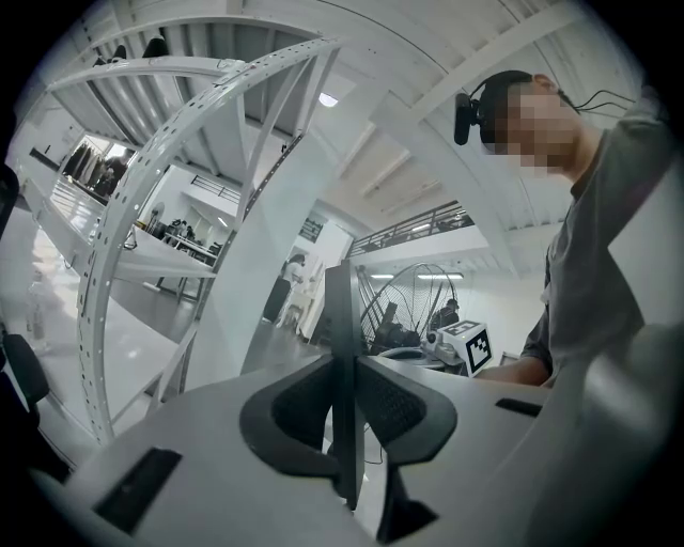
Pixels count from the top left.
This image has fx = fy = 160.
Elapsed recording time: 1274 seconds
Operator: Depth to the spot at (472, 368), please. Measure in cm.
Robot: around 18.3 centimetres
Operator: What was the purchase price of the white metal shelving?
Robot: The photo cannot show that.
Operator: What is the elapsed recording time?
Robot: 1274 seconds.
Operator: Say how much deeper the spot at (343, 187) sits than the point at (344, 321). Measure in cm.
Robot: around 501.6 centimetres
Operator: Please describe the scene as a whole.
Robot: A wide, distorted view shows a large white room with perforated metal shelving on the left and a railing along an upper level in the background. A person in a grey top with a device strapped to the head stands on the right, close to a white object bearing black-and-white square markers. Dark gripper jaws occupy the lower centre, and other people are visible farther away.
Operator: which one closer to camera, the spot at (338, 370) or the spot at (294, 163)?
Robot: the spot at (338, 370)
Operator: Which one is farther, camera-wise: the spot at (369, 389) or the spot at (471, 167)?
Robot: the spot at (471, 167)
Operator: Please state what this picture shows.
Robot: The picture shows a fisheye view past a dark gripper into a bright indoor workspace, where a person wearing a head-mounted device stands near white metal shelving.
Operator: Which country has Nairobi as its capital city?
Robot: Nairobi is the capital city of Kenya.
